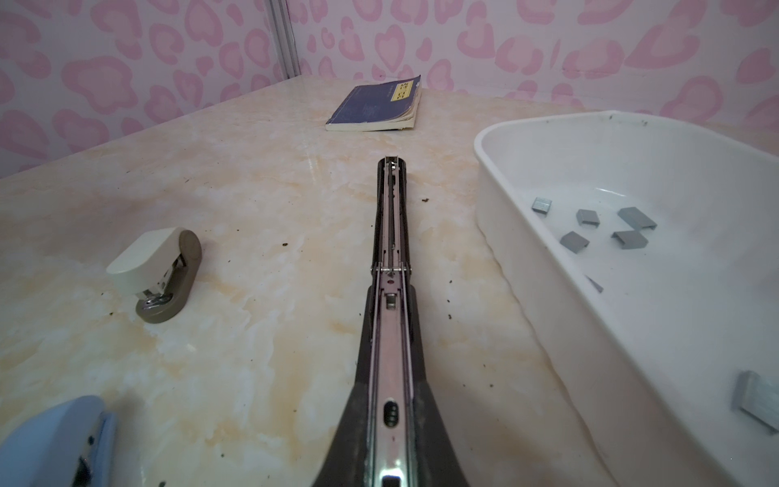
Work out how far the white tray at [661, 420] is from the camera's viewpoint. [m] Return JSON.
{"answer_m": 0.078}
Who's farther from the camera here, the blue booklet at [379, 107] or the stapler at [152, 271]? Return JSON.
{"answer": "blue booklet"}
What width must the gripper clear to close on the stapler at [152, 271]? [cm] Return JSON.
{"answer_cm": 6.0}
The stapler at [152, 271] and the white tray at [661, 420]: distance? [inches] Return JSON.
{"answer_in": 9.5}
